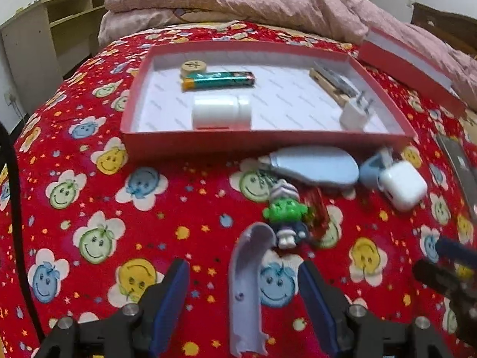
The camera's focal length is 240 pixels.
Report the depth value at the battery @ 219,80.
Close to 22.5 centimetres.

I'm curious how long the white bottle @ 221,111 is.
4.2 centimetres or so.

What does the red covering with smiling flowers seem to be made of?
It seems to be made of fabric.

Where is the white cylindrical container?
It is inside the shallow red-edged box with the white interior.

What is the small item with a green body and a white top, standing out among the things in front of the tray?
A small toy figure

